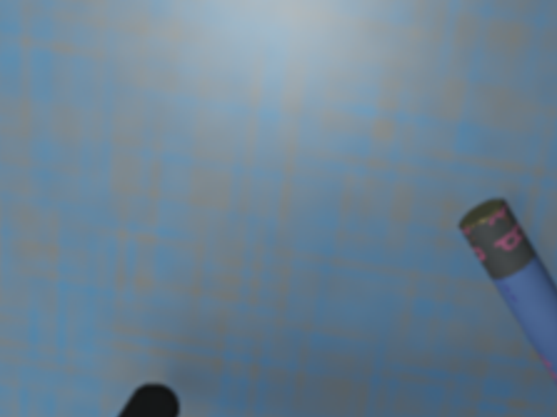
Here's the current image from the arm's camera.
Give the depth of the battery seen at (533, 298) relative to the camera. Roughly 136 mm
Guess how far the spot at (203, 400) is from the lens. Roughly 172 mm
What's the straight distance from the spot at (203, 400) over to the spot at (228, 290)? Roughly 29 mm
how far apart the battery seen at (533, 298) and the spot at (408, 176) Roughly 34 mm
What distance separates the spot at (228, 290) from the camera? Roughly 161 mm
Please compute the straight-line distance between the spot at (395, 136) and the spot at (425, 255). Roughly 26 mm
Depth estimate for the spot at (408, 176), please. Roughly 144 mm
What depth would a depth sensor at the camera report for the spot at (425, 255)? Roughly 149 mm
